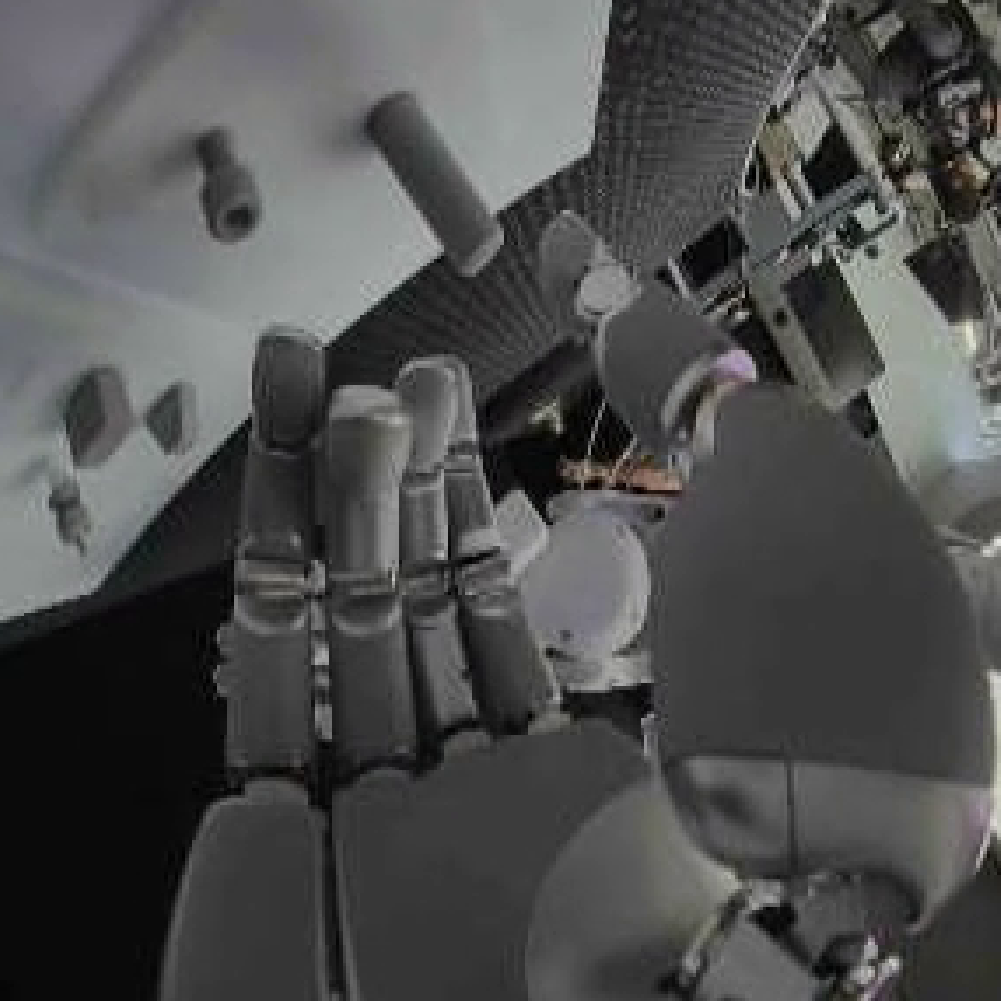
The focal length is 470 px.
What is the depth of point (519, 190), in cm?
21.6
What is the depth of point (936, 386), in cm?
278.8
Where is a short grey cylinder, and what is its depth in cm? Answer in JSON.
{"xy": [407, 138], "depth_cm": 11.5}
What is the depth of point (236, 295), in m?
0.14
